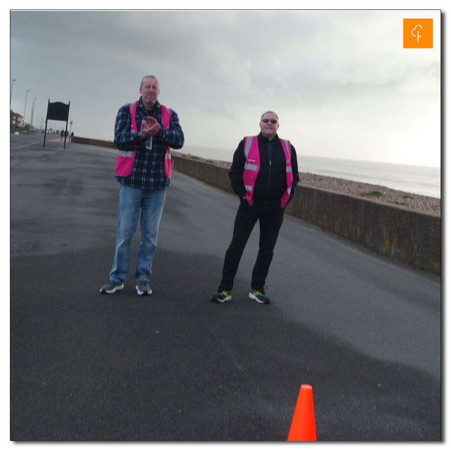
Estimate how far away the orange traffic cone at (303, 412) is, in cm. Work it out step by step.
Endpoints: (302, 384), (302, 441)
Actual size ≈ 29.2 cm
Size in the image = 441 - 384 = 57 px
Focal length ≈ 510 px
Distance from the camera = focal length · actual size / size in the image = 510 · 29.2 / 57 = 261.3 cm
